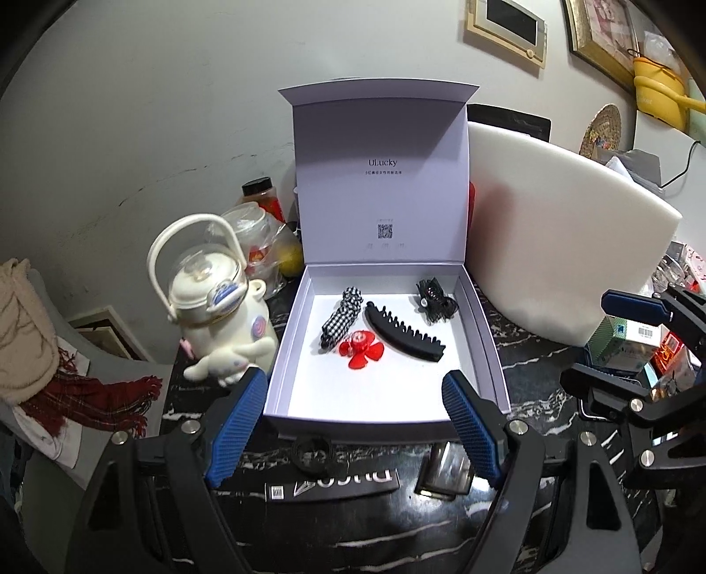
Question: What's the distance from my viewpoint to pixel column 557, row 200 in centimeters? A rough figure will do. Leave out the unit.
Answer: 22

Question: is pixel column 424, row 440 more distant from the lens than pixel column 559, row 352
Write 1 for yes and 0 for no.
Answer: 0

Question: i need the depth for pixel column 383, row 229
Measure in centimeters. A rough figure will do. Leave out the unit.
Answer: 34

Question: Depth reading at pixel column 185, row 147 in centimeters? A rough figure will do. Leave out the unit.
Answer: 41

